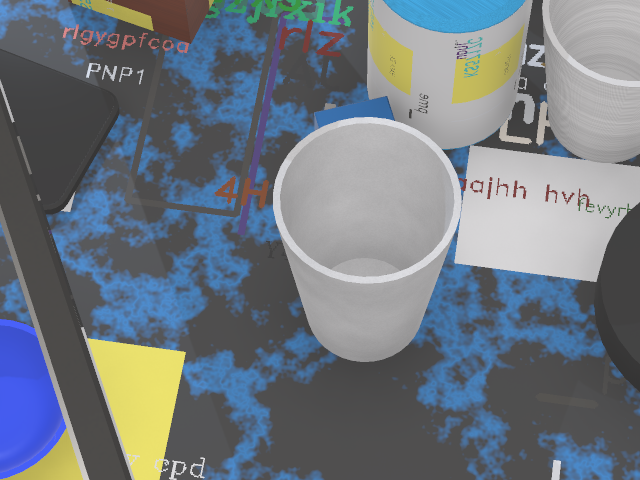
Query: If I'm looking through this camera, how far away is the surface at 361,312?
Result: 72.3 cm.
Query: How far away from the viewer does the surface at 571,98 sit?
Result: 78.6 cm.
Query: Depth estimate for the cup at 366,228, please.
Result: 78.9 cm.
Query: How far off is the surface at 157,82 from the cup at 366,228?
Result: 14.4 cm.
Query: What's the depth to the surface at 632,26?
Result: 82.6 cm.
